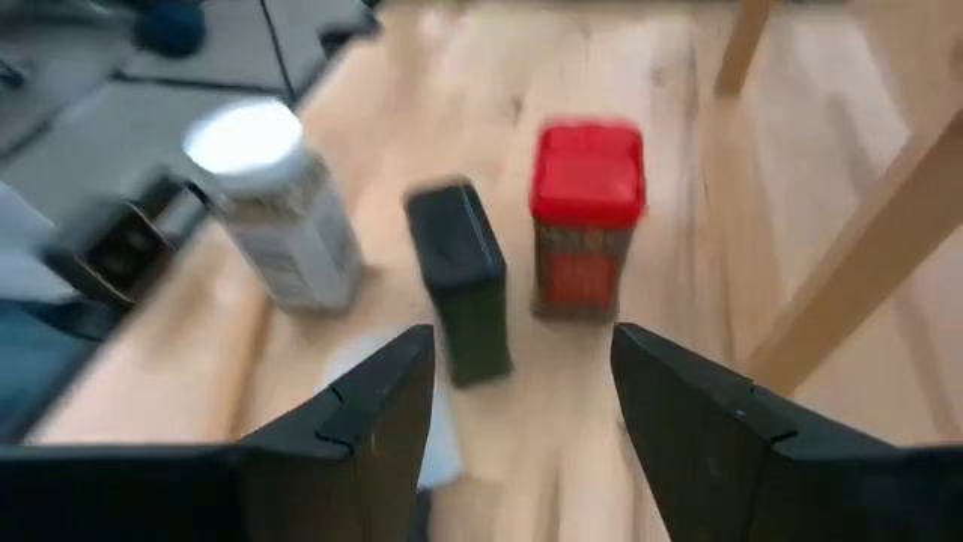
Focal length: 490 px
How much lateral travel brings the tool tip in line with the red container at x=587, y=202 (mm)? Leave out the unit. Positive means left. -32
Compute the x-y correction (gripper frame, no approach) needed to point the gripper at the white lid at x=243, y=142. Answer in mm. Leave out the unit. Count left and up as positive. (+105, +35)
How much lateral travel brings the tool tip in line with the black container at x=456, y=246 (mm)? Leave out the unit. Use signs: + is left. +19
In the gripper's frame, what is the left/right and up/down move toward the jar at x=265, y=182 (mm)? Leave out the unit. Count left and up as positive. (+97, +20)
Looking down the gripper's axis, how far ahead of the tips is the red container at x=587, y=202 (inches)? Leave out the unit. 3.9
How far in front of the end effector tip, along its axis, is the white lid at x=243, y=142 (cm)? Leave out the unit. 10.3
